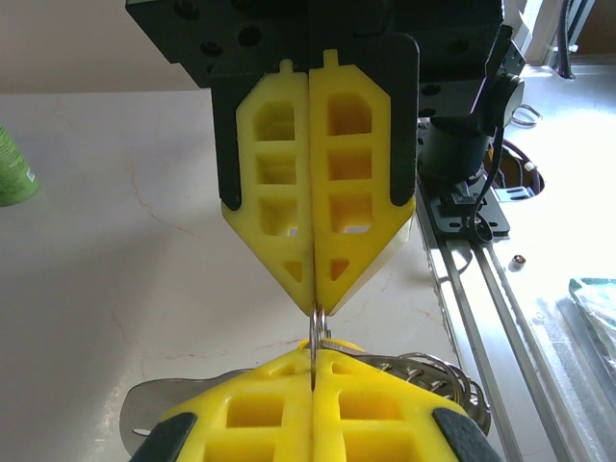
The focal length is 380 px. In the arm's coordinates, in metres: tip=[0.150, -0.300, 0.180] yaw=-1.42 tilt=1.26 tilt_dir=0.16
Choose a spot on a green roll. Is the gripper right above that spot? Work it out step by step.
Green roll: pixel (17, 180)
Spot straight below the gripper: below the picture
Gap right in the picture ≈ -0.315 m
Gap up in the picture ≈ 0.278 m
Picture right, in the arm's axes = (cos(yaw), sin(yaw)) = (cos(-1.42), sin(-1.42)) = (0.150, -0.989)
Picture up, in the arm's axes = (-sin(yaw), cos(yaw)) = (0.989, 0.150)
Move = gap right × picture right + gap up × picture up = -0.315 × (0.150, -0.989) + 0.278 × (0.989, 0.150) = (0.228, 0.353) m
Goal = tip + move = (0.150, -0.300) + (0.228, 0.353) = (0.378, 0.053) m
Length of the move = √(0.228² + 0.353²) = 0.420 m
Lined up (within 0.02 m)? 0.420 ≥ 0.02, so no
